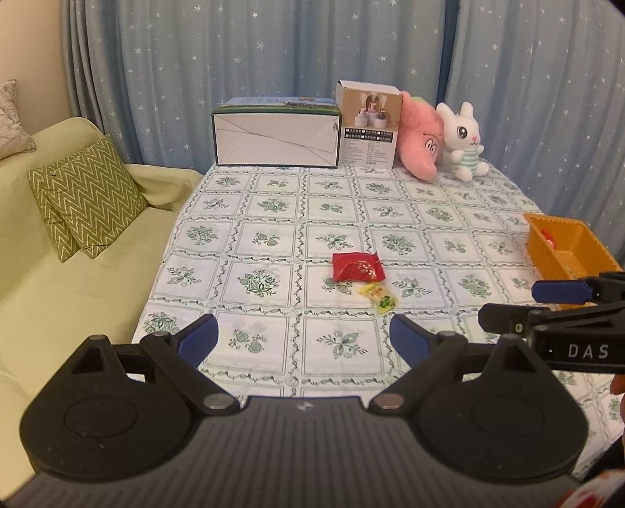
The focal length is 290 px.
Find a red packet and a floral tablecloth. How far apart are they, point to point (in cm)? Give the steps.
Red packet: at (357, 266), depth ~ 35.8 cm
Floral tablecloth: at (269, 203), depth ~ 50.4 cm
Gap across the image ~ 16.1 cm
Depth gap = 50.4 - 35.8 = 14.6 cm
Straight-line distance = sqrt(gap across the image**2 + depth gap**2) = sqrt(16.1**2 + 14.6**2) = 21.7 cm
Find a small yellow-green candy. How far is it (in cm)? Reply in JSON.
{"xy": [378, 297], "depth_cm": 33.8}
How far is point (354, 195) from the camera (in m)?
0.540
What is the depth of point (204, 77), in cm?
88.0
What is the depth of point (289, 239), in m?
0.436
